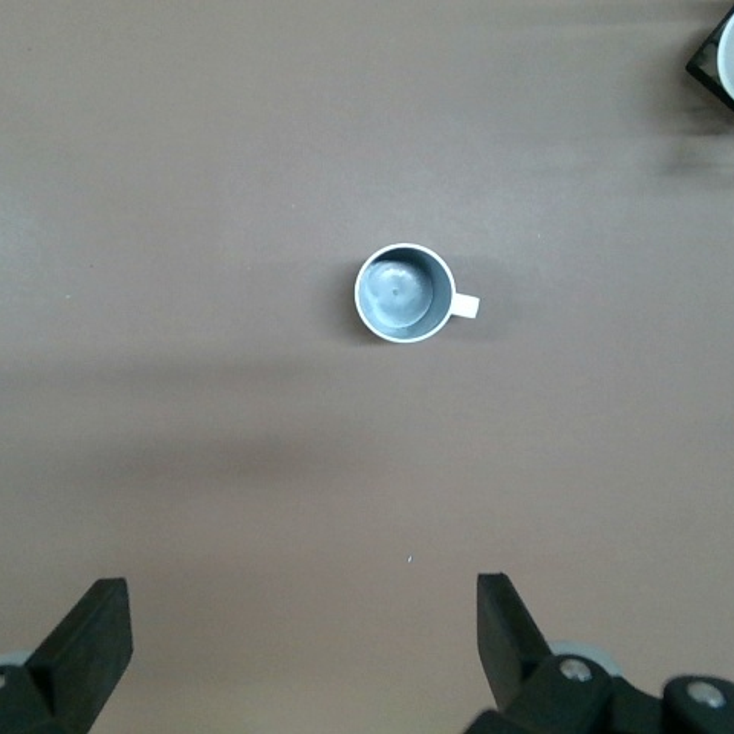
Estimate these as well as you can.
**What 3D move, in the hand's own frame, puts the fingertips on the cup @ (x=407, y=297)?**
The three-part move needed to put the fingertips on the cup @ (x=407, y=297) is 0.076 meters right, 0.081 meters up and 0.427 meters forward.

